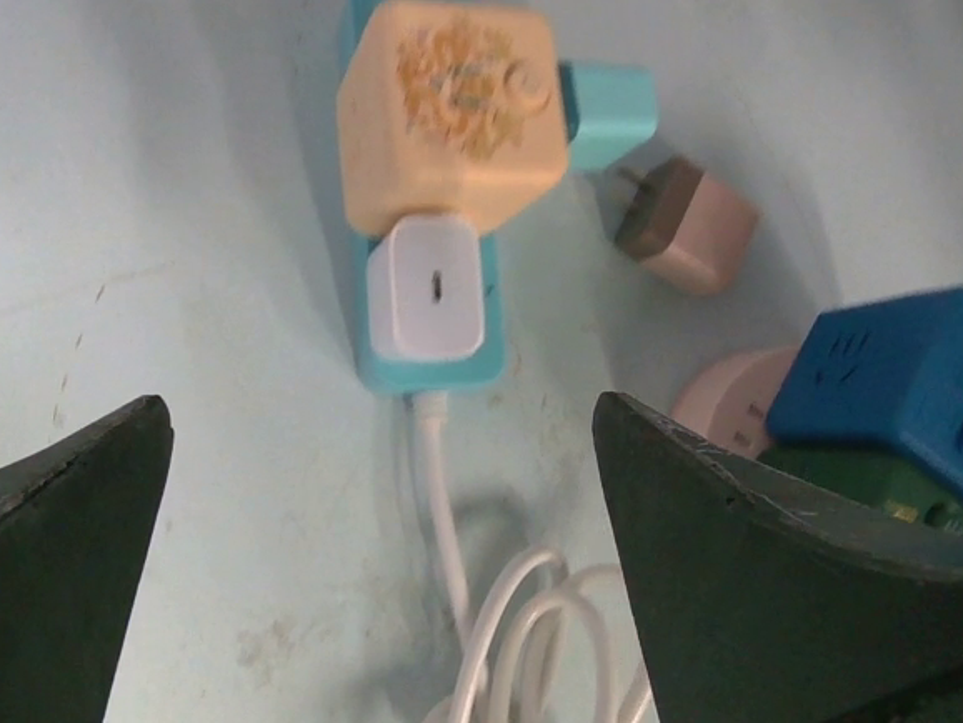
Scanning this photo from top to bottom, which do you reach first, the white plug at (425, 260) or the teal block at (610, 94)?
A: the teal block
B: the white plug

A

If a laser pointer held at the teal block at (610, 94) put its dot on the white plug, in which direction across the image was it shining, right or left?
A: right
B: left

B

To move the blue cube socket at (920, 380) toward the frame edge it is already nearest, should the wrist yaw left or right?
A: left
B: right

A

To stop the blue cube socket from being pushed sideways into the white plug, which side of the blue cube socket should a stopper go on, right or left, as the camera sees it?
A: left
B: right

A

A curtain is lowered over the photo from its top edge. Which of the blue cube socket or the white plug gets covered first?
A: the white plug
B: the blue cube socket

A

